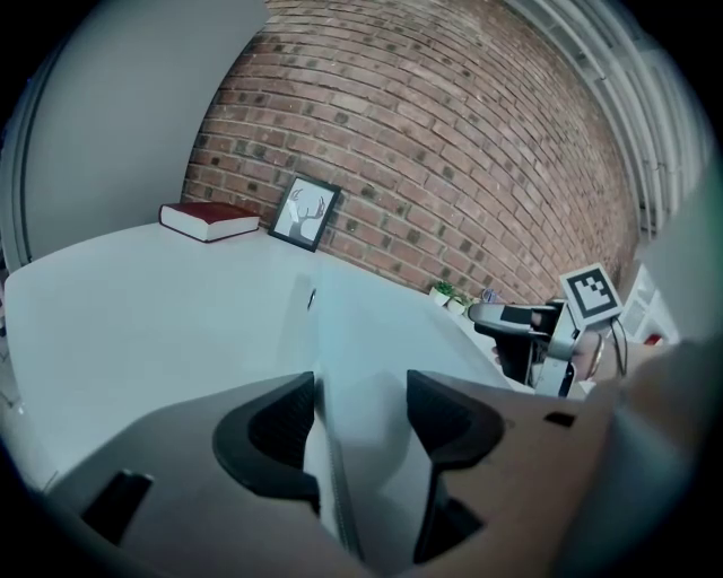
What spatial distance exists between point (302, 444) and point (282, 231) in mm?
509

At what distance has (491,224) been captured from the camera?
513 millimetres

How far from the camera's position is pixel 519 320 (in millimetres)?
150

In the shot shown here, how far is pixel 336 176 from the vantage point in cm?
45.6

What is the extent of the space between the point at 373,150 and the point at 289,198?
0.940ft

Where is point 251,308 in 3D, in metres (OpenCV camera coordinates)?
(-0.142, 0.026, 0.199)

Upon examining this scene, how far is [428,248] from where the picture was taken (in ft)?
1.81

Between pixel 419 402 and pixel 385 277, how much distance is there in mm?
526

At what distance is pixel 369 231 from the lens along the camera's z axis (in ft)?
1.73

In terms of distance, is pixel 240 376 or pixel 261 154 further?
pixel 261 154

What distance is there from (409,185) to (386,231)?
0.532 feet

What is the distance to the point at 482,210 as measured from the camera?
0.49m

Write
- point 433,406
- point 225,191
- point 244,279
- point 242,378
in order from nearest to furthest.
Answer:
point 433,406, point 242,378, point 244,279, point 225,191

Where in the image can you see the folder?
[365,329]

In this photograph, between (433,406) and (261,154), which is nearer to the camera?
(433,406)

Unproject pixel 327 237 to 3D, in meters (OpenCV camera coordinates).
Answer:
(-0.108, -0.166, 0.530)

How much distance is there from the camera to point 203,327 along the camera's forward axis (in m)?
0.14

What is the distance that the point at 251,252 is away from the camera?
1.069ft
